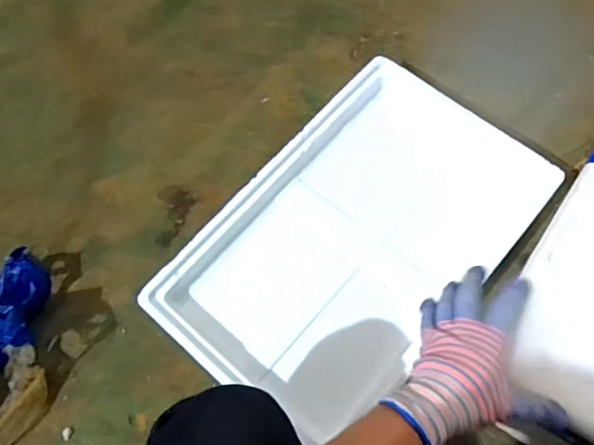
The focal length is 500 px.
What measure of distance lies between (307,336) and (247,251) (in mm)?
156

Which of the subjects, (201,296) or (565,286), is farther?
(201,296)

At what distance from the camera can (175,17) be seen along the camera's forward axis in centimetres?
98.0

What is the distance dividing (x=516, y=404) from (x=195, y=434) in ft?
0.93

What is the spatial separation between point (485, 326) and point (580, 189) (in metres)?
0.17

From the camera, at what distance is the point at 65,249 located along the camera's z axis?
0.84 meters

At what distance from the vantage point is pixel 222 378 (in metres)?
0.65

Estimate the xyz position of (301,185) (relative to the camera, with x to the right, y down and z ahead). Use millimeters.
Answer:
(11, -57, 787)

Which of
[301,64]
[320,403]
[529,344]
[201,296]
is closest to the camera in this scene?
[529,344]

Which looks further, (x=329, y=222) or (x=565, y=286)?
(x=329, y=222)

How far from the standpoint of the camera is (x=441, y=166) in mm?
754

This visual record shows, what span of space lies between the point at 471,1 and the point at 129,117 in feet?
2.09

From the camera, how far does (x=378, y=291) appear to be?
706 mm

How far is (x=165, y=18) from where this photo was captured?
38.49 inches

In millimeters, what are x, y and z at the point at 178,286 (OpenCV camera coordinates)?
(-164, 92, 726)

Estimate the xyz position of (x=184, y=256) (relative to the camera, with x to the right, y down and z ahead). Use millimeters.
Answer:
(-157, 50, 735)

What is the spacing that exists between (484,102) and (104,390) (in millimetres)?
746

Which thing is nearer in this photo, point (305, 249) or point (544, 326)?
point (544, 326)

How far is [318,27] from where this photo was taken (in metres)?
0.94

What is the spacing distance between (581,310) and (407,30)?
2.109ft

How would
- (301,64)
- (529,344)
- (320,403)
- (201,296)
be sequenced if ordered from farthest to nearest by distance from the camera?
(301,64) → (201,296) → (320,403) → (529,344)

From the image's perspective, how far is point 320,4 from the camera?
959 mm

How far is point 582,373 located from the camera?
1.255 feet
